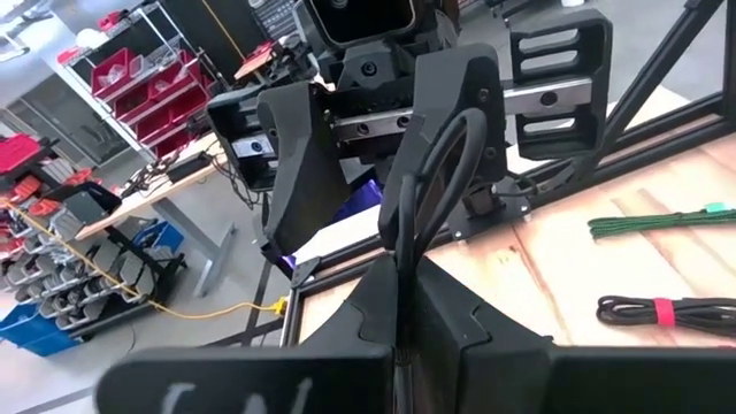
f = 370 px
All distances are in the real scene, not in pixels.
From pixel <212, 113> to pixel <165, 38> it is 503 cm.
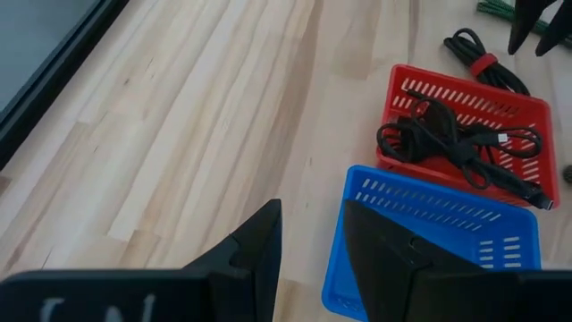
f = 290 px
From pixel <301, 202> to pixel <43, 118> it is 30 cm.
